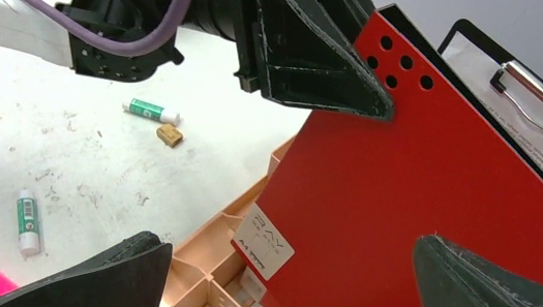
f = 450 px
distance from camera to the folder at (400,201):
27.8cm
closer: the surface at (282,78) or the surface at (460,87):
The surface at (460,87)
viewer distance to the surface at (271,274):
43.3cm
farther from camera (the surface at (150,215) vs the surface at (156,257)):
The surface at (150,215)
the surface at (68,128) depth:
63.9cm
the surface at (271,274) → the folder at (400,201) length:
19.7cm
